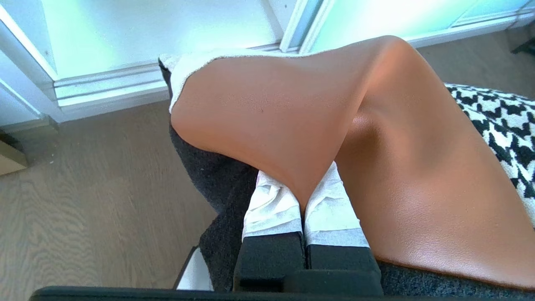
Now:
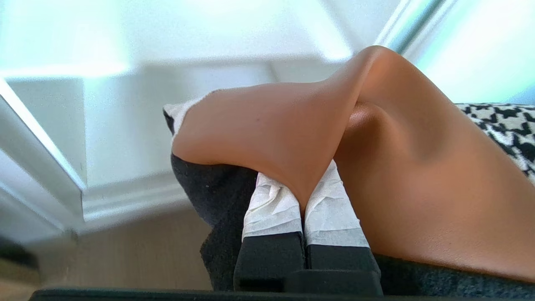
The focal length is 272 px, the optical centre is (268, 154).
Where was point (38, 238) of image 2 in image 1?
[15, 119]
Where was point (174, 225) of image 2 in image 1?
[153, 118]
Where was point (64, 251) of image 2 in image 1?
[46, 139]
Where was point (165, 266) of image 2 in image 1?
[147, 153]
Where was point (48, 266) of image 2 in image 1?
[33, 151]
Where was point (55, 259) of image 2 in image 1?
[39, 145]
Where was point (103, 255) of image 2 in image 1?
[86, 143]
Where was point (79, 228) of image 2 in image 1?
[57, 116]
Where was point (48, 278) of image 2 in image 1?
[35, 161]
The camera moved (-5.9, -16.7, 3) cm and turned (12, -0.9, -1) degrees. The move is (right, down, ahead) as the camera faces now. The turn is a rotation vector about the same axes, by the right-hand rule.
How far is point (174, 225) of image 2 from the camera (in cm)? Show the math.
In image 1: (153, 118)
Lens distortion: small
Corrected for the turn = (153, 118) rotated by (-12, 0.9, 1) degrees = (159, 173)
Parallax in y = 173 − 225 = -52 px
Pixels from centre = 173 − 154 = 19 px
Depth = (focal length × move down − pixels from centre × move ahead) / parallax = (272 × (-16.7) − 19 × 3) / (-52) = (-4542.4 − 57) / (-52) = -4599.4 / (-52) = 88.4 cm
